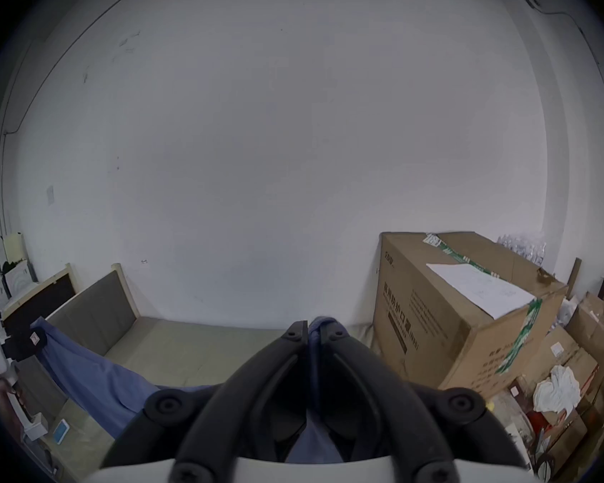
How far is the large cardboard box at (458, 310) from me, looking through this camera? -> 323 mm
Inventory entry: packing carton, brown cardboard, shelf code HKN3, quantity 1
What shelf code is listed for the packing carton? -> HKN3
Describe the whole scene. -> A dark gripper reaches over a flat olive-grey surface in front of a plain, pale wall, with blue cloth stretching off to the left. A large brown carton with green and white tape and a sheet of white paper on top stands on the right, beside a clutter of cardboard and other items. Grey cushion-like panels and a few small objects are on the left.
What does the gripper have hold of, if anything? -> It is gripping a piece of blue fabric.
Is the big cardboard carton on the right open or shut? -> Shut
